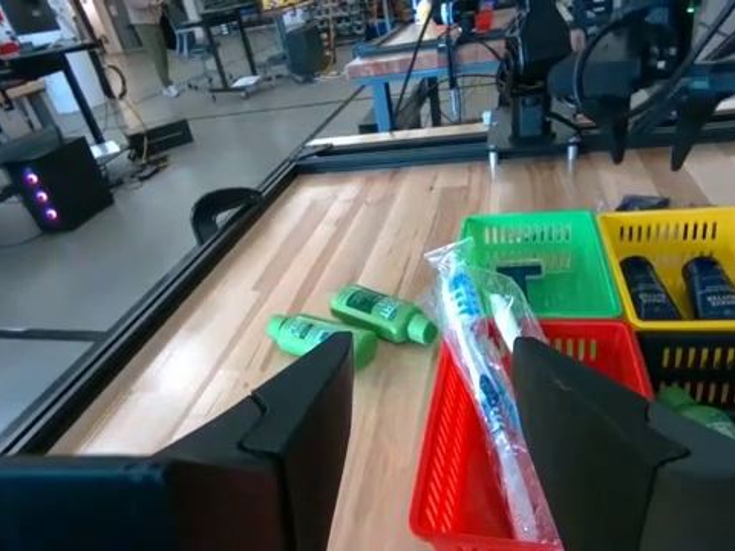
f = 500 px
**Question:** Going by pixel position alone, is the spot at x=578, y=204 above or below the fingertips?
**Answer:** Above

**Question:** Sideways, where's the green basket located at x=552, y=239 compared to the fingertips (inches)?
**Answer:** Right by 5.3 in

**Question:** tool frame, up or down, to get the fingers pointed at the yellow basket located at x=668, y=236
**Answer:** Down

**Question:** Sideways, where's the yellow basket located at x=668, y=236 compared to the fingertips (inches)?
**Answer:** Right by 8.7 in

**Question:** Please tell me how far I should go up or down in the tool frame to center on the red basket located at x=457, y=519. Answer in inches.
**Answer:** Down by 6.2 in

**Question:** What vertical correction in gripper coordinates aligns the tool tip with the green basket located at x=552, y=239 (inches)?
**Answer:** Down by 2.5 in

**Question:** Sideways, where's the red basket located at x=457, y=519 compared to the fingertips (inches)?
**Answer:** Right by 1.0 in

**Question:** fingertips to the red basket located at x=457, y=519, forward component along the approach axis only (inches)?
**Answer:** 4.3 in

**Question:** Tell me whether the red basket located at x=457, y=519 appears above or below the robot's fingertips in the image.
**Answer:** Below

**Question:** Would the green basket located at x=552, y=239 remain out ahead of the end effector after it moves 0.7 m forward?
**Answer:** No

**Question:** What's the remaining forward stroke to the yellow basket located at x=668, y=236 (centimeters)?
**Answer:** 30.6 cm

